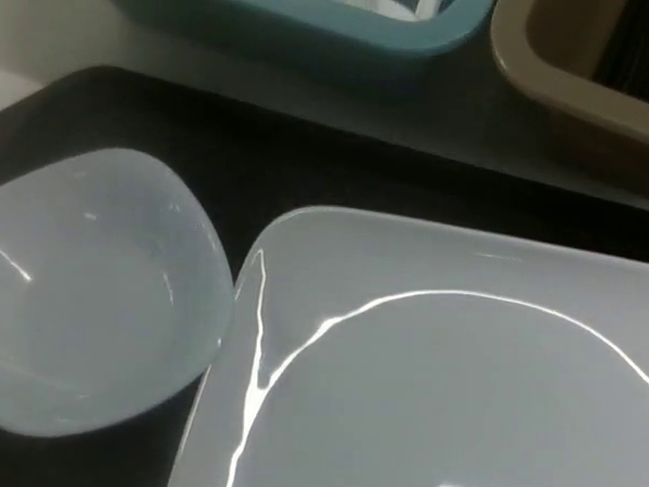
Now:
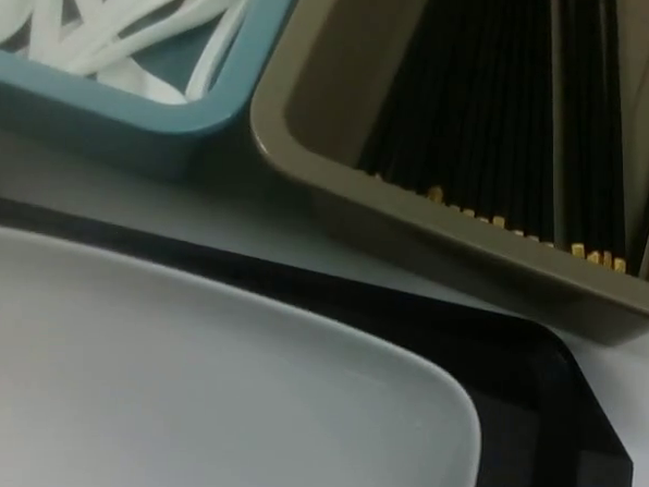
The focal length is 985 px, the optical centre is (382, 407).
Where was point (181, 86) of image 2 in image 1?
[411, 4]
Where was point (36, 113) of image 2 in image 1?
[273, 36]
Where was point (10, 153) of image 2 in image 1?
[241, 78]
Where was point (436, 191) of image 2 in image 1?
out of view
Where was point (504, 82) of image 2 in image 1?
out of view
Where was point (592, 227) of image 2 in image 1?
out of view
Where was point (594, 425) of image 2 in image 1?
out of view
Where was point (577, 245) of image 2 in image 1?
out of view
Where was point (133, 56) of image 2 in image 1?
out of view
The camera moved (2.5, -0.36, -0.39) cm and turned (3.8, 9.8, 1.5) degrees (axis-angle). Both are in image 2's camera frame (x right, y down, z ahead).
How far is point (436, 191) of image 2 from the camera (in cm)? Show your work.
Same point in image 1: out of view, so can't triangulate
Depth by eye ≈ 48.2 cm
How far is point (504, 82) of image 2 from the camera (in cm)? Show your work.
Same point in image 1: out of view, so can't triangulate
Depth by eye ≈ 52.5 cm
